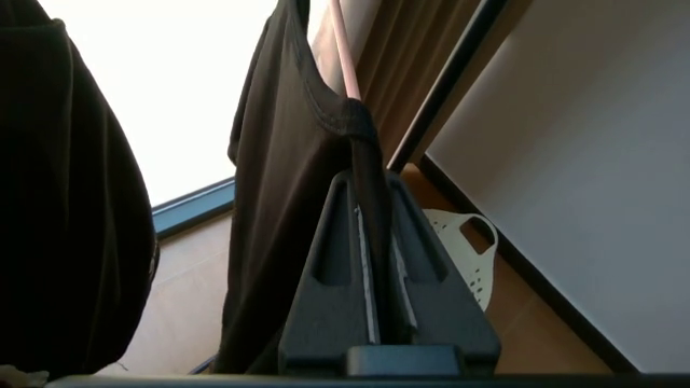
1. I need to know: is the point at (591,312) nearer the camera than the point at (623,152) is?
A: No B: Yes
A
2. For this image, determine the depth of the point at (562,217).
A: 69 cm B: 246 cm C: 130 cm
C
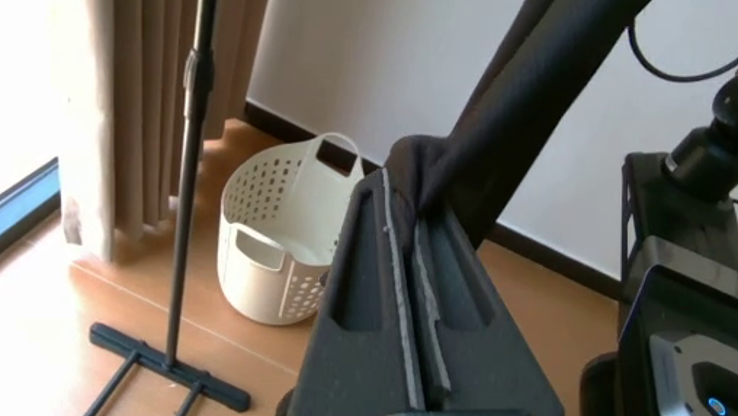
3. I need to know: is the point at (259,159) nearer the camera than the point at (163,37) is?
A: No B: Yes
A
4. For this image, determine the depth of the point at (125,217).
A: 118 cm B: 63 cm C: 18 cm D: 34 cm
A
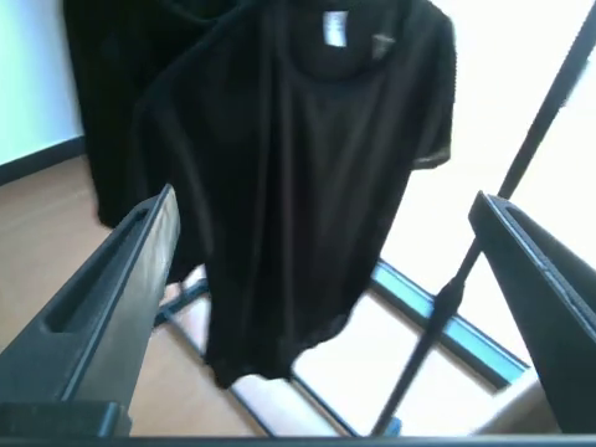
5. I need to know: is the point at (282,394) nearer the camera than the point at (199,308) is?
A: Yes B: No
A
6. For this image, determine the depth of the point at (301,388).
A: 177 cm B: 116 cm C: 269 cm D: 76 cm
B
